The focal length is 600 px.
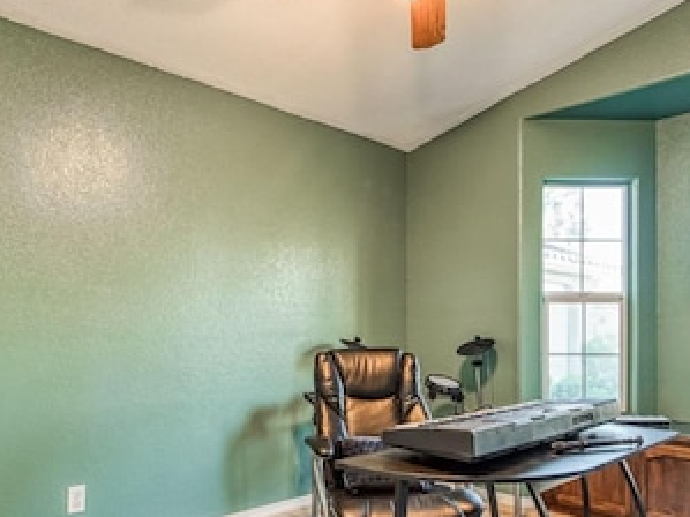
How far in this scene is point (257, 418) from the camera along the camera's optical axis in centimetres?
351

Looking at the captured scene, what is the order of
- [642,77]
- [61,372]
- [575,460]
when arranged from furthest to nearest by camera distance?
[642,77] > [61,372] > [575,460]

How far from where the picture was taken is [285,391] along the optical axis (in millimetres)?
3657

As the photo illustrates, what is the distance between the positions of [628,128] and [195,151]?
2.67m

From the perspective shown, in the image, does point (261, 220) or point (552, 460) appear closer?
point (552, 460)

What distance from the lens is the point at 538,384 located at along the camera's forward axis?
374 centimetres

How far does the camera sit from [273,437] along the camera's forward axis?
358cm

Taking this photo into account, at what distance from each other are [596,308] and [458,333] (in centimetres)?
90

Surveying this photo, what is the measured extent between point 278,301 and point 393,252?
43.4 inches

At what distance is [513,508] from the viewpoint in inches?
138

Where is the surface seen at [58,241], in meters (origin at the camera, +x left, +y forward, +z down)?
(1.34, 2.83, -0.07)

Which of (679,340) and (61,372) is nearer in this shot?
(61,372)

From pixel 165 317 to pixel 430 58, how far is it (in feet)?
6.75

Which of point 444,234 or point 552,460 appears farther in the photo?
point 444,234

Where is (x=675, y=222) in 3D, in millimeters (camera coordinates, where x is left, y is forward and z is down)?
(-2046, 3735, -205)

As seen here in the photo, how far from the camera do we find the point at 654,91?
340cm

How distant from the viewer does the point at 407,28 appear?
321cm

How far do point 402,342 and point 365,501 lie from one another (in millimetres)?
2286

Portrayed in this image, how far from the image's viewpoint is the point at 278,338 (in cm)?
365

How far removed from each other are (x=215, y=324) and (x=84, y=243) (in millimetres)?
824

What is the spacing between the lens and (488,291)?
3.93 m

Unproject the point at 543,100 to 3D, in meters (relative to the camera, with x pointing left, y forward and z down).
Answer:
(-1.21, 3.74, -0.94)

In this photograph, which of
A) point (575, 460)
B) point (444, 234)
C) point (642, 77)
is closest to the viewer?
point (575, 460)
